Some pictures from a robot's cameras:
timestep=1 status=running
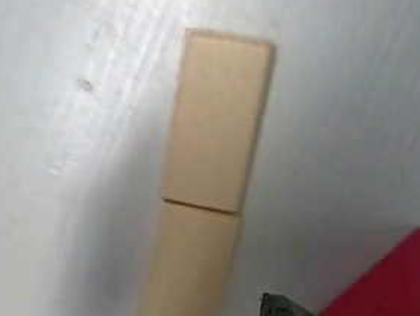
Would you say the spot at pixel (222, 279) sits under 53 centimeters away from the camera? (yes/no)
Yes.
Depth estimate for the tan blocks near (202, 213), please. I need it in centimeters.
21.9 centimeters.
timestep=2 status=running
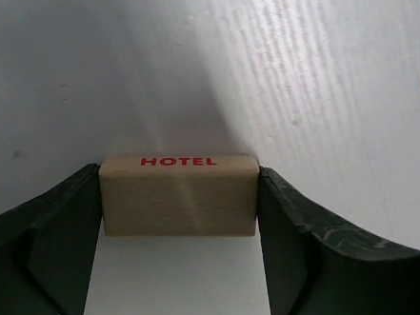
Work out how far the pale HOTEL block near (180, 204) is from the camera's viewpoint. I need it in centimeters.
14.0 centimeters.
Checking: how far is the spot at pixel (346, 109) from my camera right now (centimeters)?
15.1 centimeters.
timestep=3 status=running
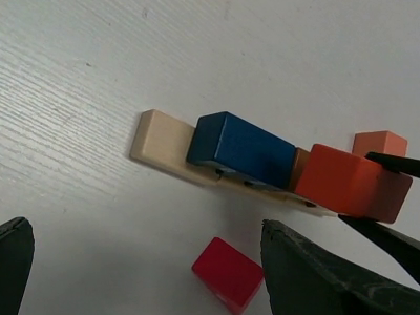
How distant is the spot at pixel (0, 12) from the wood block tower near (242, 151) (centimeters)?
15.2 centimeters.
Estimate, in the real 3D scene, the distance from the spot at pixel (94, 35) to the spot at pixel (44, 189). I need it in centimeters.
9.5 centimeters.
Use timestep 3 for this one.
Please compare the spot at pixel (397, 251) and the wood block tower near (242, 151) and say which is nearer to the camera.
The spot at pixel (397, 251).
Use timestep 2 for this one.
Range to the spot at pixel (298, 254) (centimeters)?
8.9 centimeters.
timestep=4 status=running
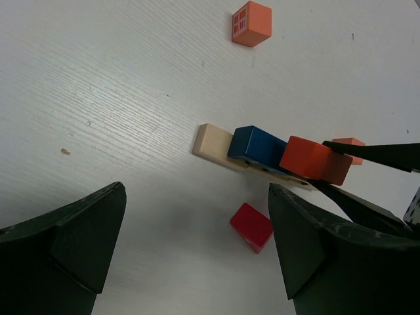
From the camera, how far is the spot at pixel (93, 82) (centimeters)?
21.4 centimeters.
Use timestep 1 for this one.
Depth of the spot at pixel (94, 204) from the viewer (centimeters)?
23.4 centimeters.
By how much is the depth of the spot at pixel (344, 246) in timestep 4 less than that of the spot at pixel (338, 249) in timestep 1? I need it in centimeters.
16.6 centimeters.
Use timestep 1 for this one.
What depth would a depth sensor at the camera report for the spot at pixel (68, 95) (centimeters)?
22.9 centimeters.
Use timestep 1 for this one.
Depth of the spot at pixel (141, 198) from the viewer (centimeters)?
23.3 centimeters.
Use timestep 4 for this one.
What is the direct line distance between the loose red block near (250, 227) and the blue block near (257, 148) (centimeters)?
8.8 centimeters.
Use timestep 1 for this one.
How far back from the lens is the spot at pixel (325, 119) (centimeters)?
22.7 centimeters.
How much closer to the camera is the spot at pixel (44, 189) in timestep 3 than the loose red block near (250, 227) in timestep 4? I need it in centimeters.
5.2 centimeters.
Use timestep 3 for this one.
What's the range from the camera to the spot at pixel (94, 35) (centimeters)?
24.0 centimeters.
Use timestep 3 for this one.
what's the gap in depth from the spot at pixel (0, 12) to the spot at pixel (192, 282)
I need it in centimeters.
6.5 centimeters.
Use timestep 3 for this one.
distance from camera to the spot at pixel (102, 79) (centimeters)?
24.2 centimeters.
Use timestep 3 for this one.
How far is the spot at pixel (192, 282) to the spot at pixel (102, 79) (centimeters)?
14.4 centimeters.
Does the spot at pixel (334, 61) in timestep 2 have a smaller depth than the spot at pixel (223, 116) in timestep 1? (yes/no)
Yes.
